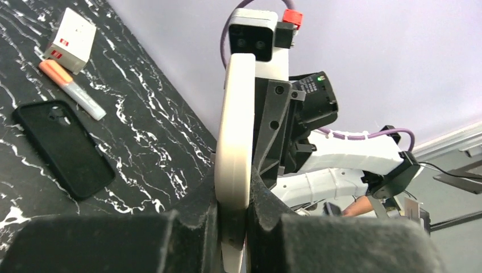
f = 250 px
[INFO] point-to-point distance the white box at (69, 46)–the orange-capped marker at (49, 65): 0.05m
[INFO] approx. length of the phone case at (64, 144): 0.15m
